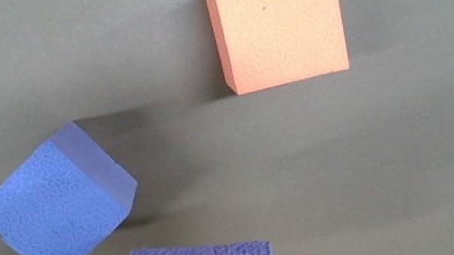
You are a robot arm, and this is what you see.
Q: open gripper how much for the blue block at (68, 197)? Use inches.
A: About 2.9 inches.
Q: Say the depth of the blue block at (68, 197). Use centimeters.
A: About 23.5 centimeters.
